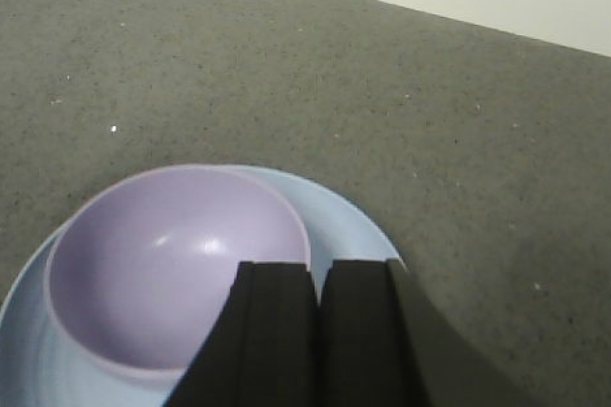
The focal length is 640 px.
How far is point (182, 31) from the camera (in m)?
0.603
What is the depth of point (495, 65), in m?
0.595
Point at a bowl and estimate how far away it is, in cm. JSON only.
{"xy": [143, 262], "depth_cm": 39.3}
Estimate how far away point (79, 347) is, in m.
0.297
